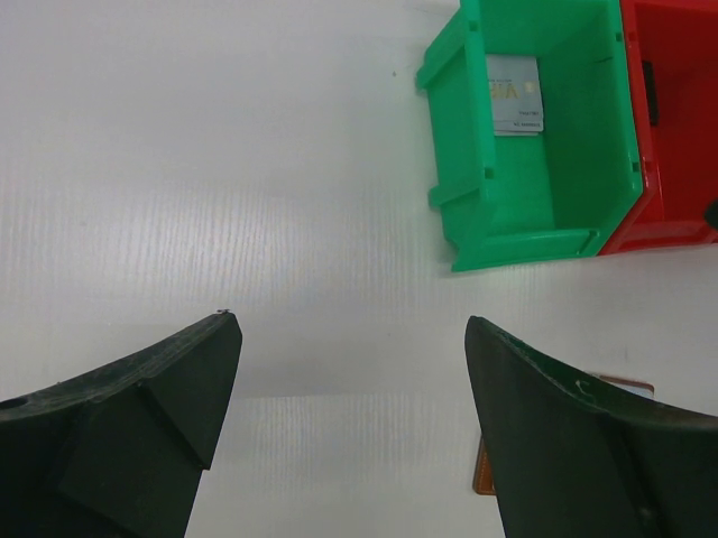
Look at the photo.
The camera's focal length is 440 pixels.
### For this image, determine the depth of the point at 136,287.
0.274 meters.

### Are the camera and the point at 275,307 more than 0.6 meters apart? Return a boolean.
False

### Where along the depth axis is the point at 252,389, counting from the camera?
0.290 meters.

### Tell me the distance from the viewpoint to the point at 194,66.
0.290 meters.

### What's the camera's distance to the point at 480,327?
0.127 meters.

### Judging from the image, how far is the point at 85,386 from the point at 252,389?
0.216 meters.

